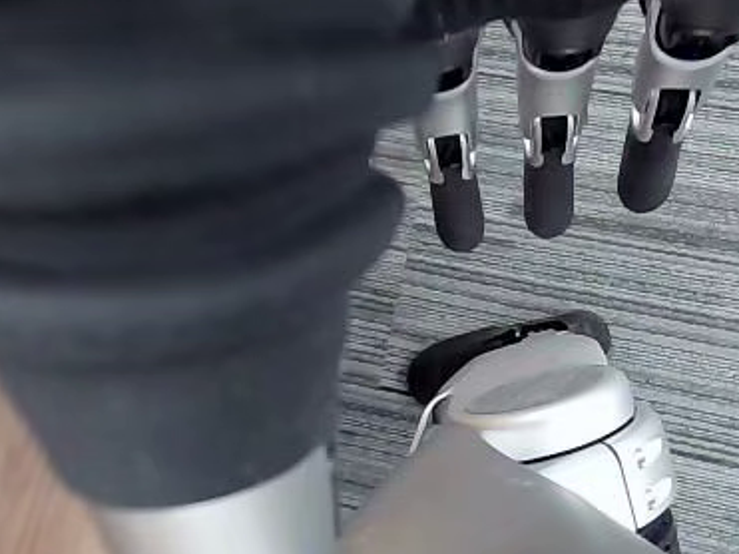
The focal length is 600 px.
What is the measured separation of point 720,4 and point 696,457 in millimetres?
476

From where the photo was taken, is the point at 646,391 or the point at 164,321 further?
the point at 646,391

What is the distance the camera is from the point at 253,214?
0.049 metres

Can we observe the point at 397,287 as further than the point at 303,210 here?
Yes

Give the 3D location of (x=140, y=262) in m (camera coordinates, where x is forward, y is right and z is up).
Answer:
(0.047, -0.016, 0.001)

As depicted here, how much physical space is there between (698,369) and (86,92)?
55.0 cm

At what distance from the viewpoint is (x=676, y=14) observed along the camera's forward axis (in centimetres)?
11.8

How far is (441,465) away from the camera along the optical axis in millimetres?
170

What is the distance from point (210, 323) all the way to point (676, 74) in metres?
0.132

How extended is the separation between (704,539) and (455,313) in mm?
300

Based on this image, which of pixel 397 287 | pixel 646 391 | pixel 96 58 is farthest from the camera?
pixel 397 287

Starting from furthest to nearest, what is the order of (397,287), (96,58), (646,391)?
(397,287)
(646,391)
(96,58)

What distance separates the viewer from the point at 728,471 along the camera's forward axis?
46.8 centimetres

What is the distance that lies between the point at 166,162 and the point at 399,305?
0.545 m

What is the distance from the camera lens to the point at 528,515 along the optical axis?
5.20 inches

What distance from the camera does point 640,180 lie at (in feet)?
0.578

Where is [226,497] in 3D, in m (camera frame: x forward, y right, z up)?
(0.057, -0.014, -0.021)

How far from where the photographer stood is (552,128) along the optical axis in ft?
0.572

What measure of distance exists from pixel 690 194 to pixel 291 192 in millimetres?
557

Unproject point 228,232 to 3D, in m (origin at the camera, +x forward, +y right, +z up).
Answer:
(0.049, -0.011, 0.003)

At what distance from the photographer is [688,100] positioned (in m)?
0.149

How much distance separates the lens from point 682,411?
0.488 m

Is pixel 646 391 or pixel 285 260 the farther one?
pixel 646 391
